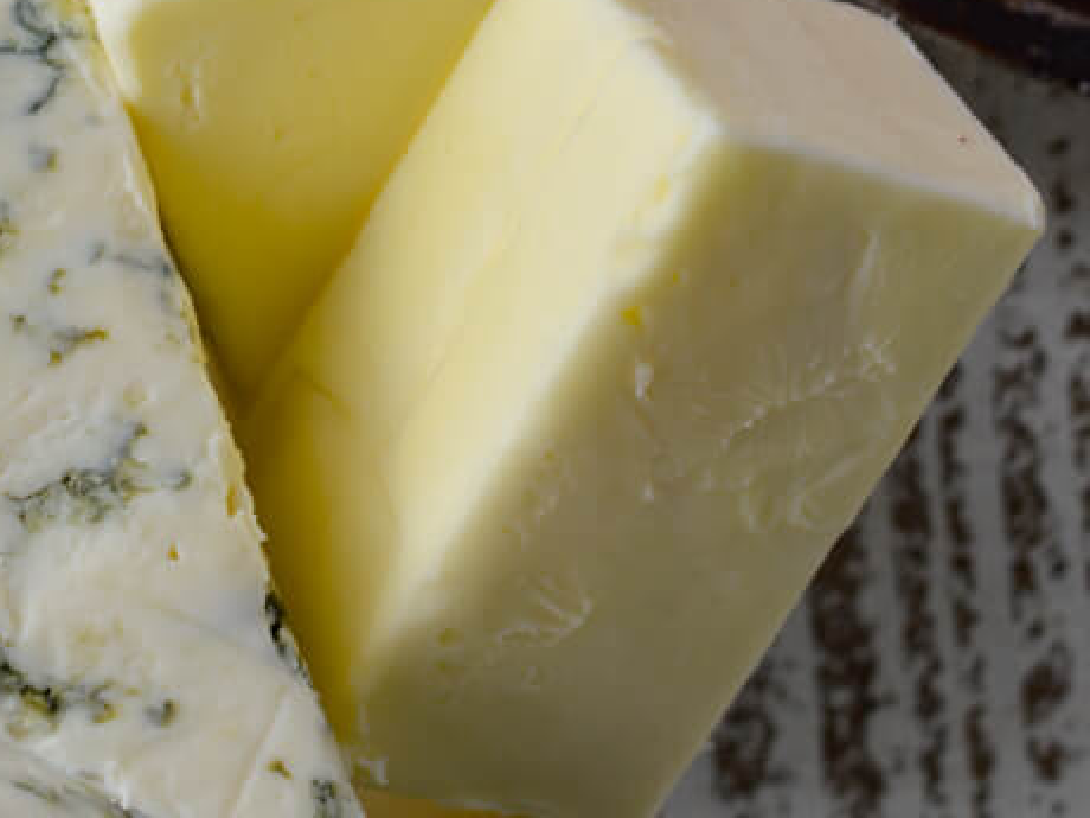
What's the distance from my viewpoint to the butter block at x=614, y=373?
The depth is 0.255 meters.
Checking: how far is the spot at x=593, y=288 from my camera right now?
Roughly 0.253 meters.
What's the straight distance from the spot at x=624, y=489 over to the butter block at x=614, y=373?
~0.011 meters
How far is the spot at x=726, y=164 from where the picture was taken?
That's 0.249 meters.
